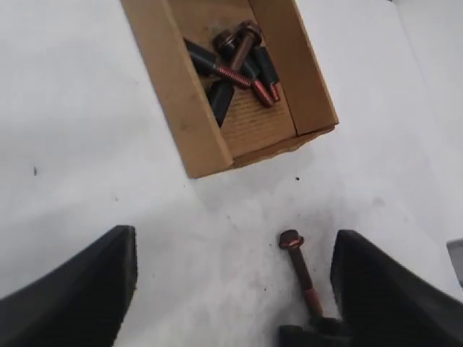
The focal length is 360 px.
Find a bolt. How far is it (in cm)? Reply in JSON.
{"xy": [291, 241], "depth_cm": 27.9}
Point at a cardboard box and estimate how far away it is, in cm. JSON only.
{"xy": [256, 133], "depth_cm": 30.3}
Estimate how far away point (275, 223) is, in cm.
29.3
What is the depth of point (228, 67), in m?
0.269
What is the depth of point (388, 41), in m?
0.585
